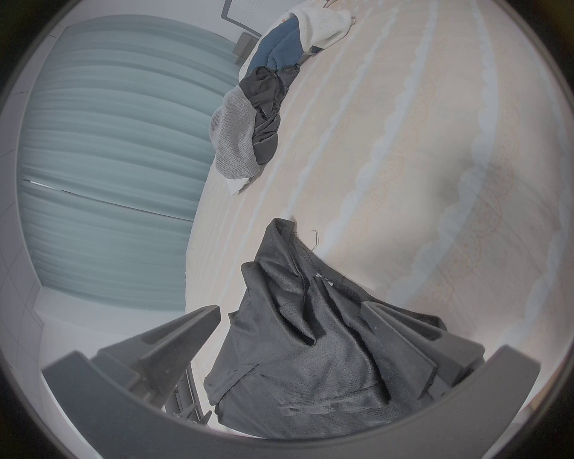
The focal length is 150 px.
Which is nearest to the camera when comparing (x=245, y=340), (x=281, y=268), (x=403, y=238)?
(x=403, y=238)

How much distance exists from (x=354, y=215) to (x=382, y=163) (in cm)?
5.1

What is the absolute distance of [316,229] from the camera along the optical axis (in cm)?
15.6

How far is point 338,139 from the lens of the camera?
150 millimetres

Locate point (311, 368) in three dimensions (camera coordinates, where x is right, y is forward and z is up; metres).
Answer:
(0.022, 0.110, -0.124)

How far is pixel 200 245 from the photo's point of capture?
0.699 metres

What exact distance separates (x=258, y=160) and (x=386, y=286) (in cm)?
26.6

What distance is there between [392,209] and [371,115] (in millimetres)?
101

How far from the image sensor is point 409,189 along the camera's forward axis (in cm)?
9.1

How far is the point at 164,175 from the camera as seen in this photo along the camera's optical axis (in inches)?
43.15

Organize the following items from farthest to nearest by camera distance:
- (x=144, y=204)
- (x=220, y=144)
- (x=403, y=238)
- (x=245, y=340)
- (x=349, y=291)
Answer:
(x=144, y=204)
(x=220, y=144)
(x=245, y=340)
(x=349, y=291)
(x=403, y=238)

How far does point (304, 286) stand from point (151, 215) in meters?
1.700

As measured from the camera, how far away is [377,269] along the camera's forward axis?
10.2cm

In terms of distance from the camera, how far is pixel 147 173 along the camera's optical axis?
1014 mm

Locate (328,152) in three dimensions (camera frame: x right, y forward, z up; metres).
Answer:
(0.047, 0.159, 0.087)

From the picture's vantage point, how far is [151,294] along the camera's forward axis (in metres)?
1.553

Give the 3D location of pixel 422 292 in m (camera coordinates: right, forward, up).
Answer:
(0.085, 0.074, -0.039)

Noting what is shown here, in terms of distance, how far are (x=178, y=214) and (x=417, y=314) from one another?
1712mm

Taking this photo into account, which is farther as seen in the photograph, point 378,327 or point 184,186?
point 184,186

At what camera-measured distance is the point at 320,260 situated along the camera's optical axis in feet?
0.472

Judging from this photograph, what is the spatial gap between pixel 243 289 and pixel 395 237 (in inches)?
9.53

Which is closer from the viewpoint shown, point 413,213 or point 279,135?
point 413,213

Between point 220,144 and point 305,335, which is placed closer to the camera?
point 305,335
